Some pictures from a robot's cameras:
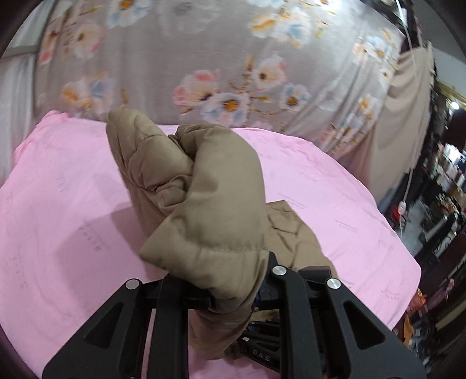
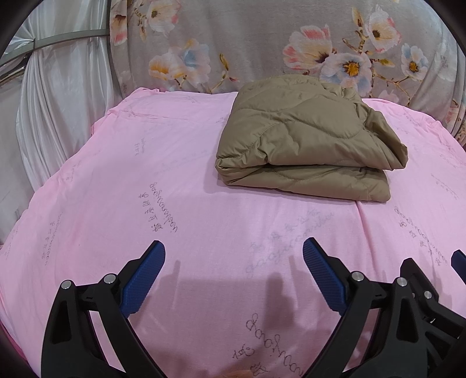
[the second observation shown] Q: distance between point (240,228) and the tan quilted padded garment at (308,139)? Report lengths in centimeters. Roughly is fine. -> 12 cm
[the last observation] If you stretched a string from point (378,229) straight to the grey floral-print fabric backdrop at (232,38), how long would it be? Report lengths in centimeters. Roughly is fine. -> 64 cm
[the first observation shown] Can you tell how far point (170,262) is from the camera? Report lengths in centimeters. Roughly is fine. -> 6 cm
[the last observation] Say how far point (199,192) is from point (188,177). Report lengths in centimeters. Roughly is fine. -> 4 cm
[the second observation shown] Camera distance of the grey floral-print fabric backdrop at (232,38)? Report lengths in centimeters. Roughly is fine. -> 44 cm
